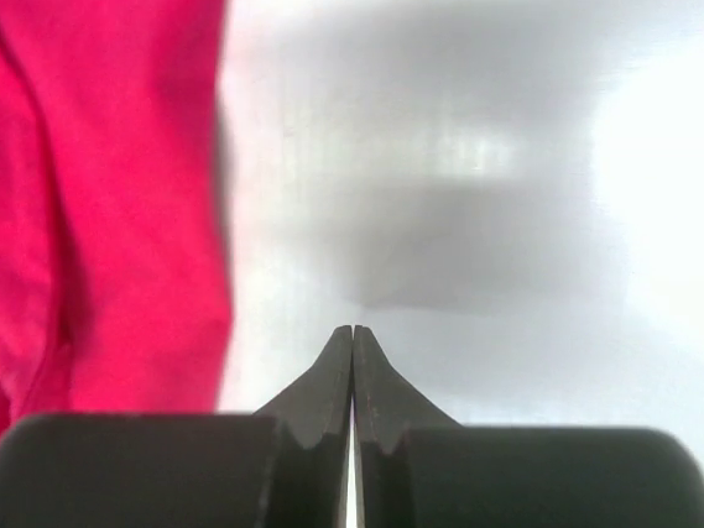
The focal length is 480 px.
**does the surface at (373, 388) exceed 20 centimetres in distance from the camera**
no

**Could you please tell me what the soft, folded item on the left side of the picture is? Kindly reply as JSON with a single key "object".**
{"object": "cloth"}

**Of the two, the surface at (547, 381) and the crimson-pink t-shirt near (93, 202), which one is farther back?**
crimson-pink t-shirt near (93, 202)

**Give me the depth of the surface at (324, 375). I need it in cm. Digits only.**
10.2

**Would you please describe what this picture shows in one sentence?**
A dark two-fingered gripper is seen above a shiny, pale grey surface, with a bright crimson-pink piece of fabric lying along the left side.

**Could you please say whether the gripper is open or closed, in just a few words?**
Closed, or very nearly so.

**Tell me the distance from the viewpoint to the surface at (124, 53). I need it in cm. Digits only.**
15.7

